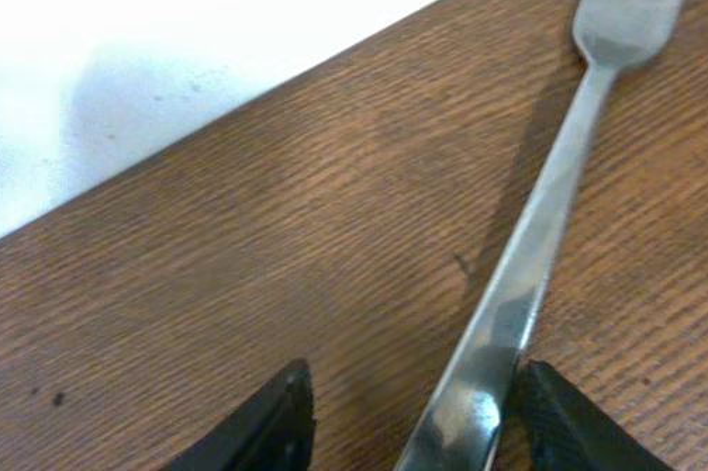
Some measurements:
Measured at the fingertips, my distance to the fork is 113 mm.
